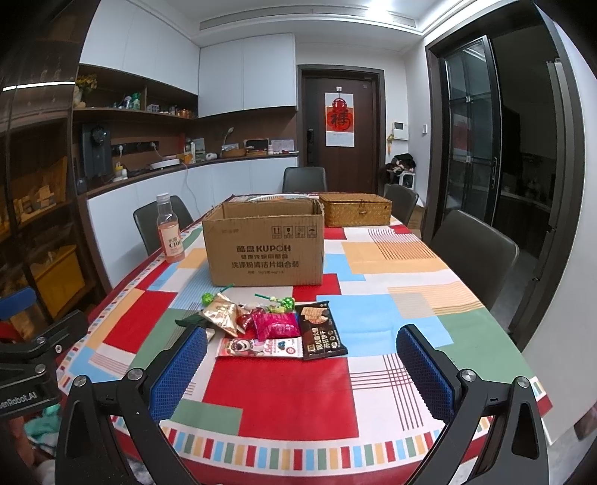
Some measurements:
1. camera-relative depth of the woven basket at column 343, row 209 versus the box at column 264, row 243: closer or farther?
farther
2. Fingers open to 5 inches. Is the box at column 264, row 243 too wide for them?
yes
